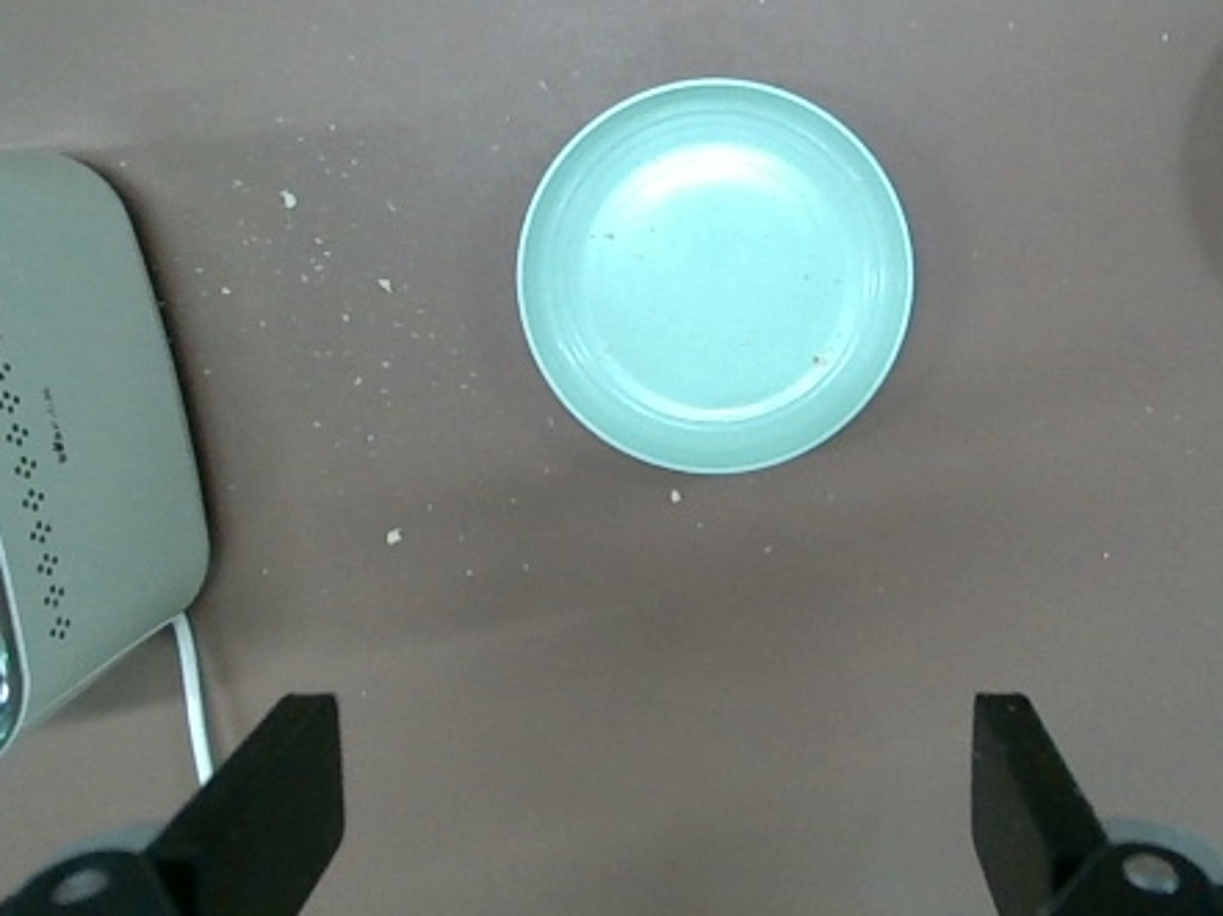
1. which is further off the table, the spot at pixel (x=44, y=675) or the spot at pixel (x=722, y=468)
spot at pixel (x=44, y=675)
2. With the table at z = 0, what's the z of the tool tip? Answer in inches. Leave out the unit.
16
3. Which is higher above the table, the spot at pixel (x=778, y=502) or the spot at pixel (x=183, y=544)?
spot at pixel (x=183, y=544)
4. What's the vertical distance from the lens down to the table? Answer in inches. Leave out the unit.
22
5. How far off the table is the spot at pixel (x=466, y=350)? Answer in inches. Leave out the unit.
0
